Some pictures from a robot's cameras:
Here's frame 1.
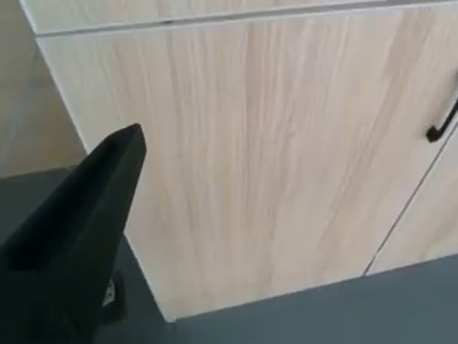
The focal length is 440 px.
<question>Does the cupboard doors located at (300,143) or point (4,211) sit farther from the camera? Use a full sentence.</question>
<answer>Comparing point (4,211) and the cupboard doors located at (300,143), the more distant object is point (4,211).</answer>
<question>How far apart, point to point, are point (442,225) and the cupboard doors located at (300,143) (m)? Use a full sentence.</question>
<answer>The Euclidean distance from point (442,225) to the cupboard doors located at (300,143) measures 0.562 metres.</answer>
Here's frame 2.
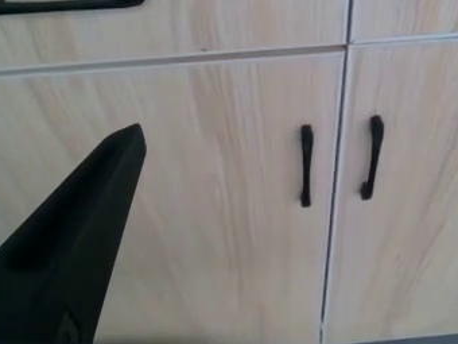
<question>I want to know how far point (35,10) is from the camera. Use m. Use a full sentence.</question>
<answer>The distance from the camera to point (35,10) comes out to 0.335 metres.</answer>
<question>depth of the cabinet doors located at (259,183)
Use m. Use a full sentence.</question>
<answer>From the viewpoint of this photo, the cabinet doors located at (259,183) are 0.513 metres away.</answer>
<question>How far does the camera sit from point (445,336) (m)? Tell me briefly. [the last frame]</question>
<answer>In camera coordinates, point (445,336) has a depth of 0.939 metres.</answer>
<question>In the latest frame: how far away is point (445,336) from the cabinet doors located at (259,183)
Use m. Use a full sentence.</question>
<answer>The Euclidean distance from the cabinet doors located at (259,183) to point (445,336) measures 0.710 metres.</answer>
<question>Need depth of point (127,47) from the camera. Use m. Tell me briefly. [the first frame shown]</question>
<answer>Along the camera's viewing axis, point (127,47) is 0.361 metres out.</answer>
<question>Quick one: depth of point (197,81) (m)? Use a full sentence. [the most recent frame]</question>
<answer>Relative to the camera, point (197,81) sits at a depth of 0.398 metres.</answer>
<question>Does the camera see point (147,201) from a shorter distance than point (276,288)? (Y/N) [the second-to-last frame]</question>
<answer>Y</answer>
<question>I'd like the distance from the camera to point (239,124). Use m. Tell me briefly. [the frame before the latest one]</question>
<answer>Looking through the camera, point (239,124) is about 0.476 metres away.</answer>
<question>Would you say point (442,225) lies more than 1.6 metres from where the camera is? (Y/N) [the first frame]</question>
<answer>N</answer>
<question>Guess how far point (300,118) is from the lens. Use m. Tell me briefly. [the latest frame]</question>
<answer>The photo places point (300,118) at a depth of 0.433 metres.</answer>
